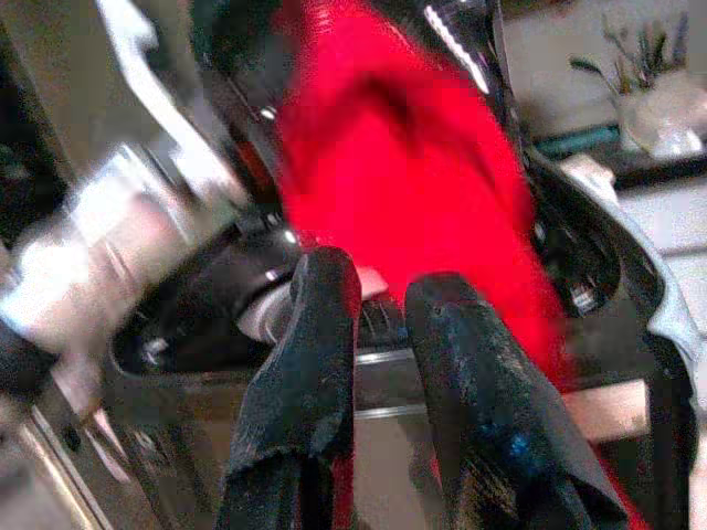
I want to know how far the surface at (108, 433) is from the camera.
approx. 20.1 in
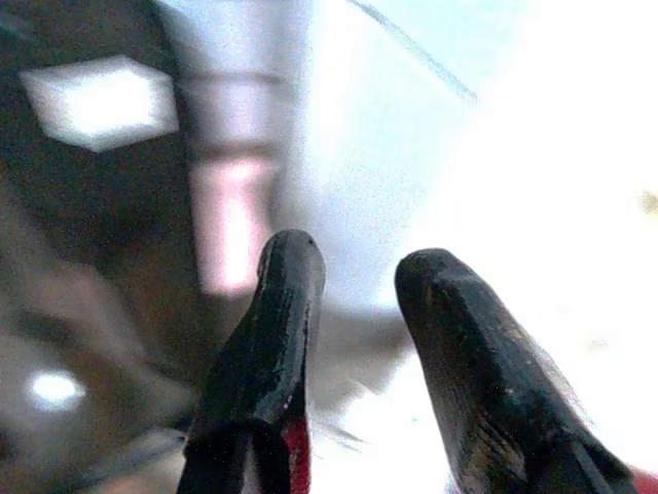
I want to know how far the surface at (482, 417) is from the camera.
approx. 2.5 in
